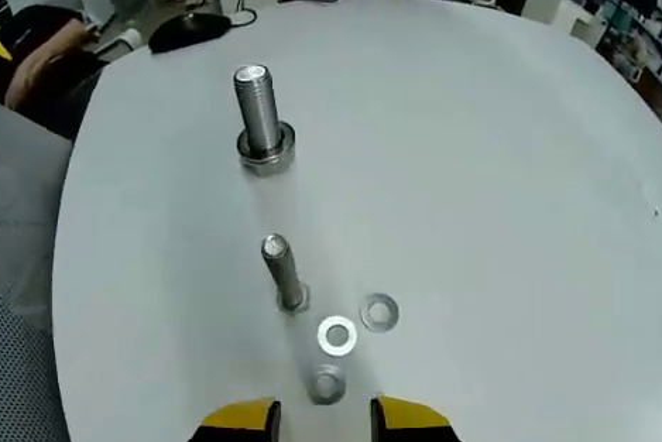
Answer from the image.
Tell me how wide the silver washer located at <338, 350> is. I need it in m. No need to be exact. 0.02 m.
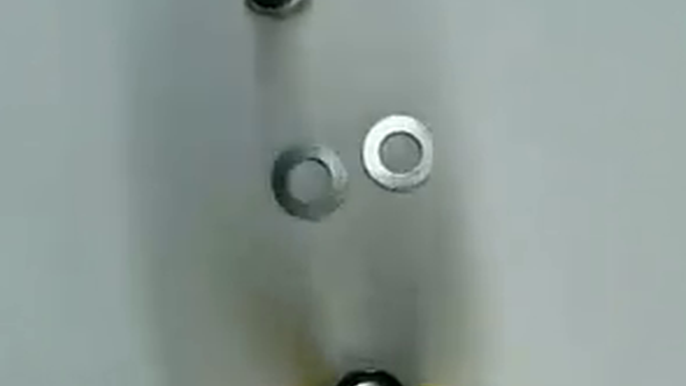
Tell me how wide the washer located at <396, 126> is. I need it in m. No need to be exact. 0.02 m.
